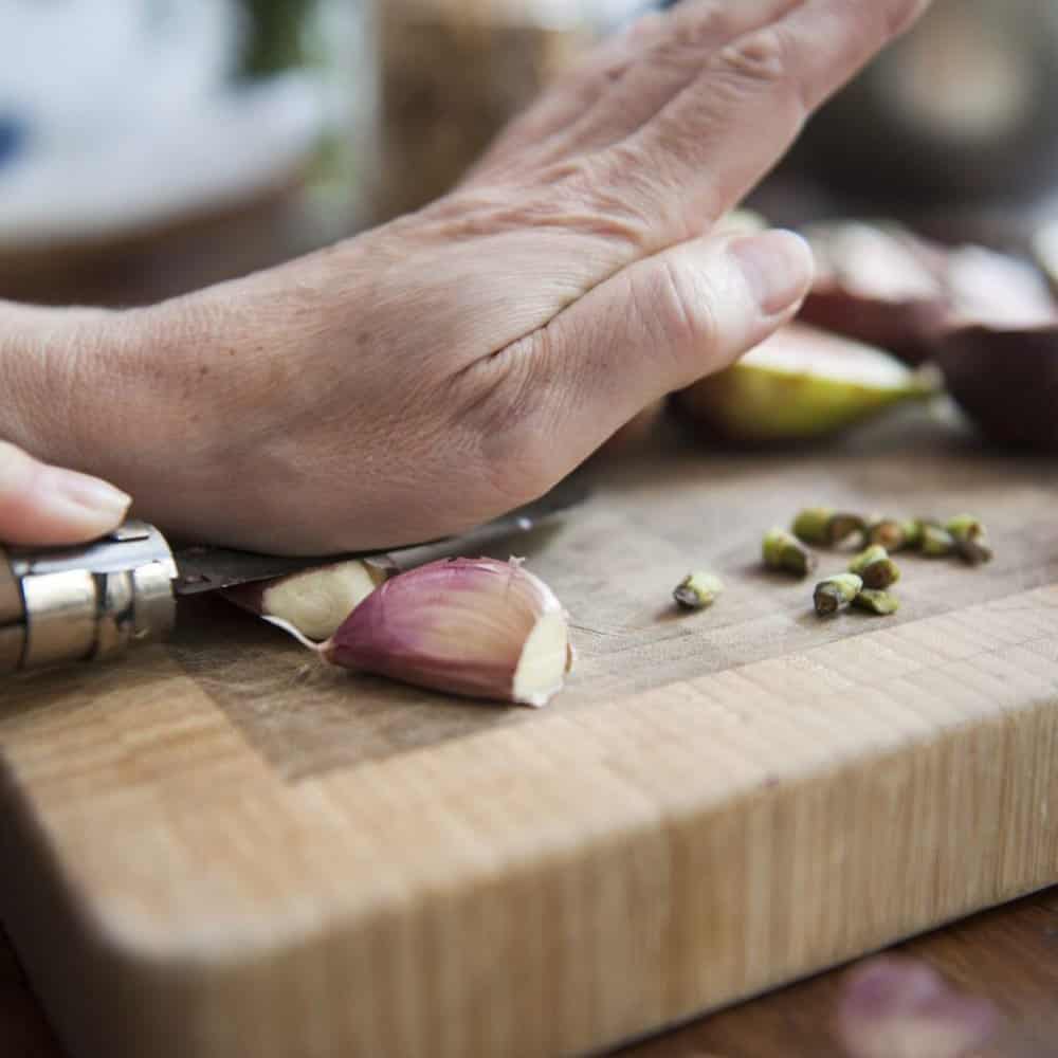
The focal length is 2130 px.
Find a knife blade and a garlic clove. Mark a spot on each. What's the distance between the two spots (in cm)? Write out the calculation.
Knife blade: at (402, 558), depth ≈ 30.3 cm
Garlic clove: at (460, 633), depth ≈ 26.7 cm
Gap across the image ≈ 1.3 cm
Depth gap = 30.3 − 26.7 = 3.6 cm
Straight-line distance = √(gap across the image² + depth gap²) = √(1.3² + 3.6²) = 3.8 cm
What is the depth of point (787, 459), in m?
0.375
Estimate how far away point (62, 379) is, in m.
0.293
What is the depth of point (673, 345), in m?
0.295
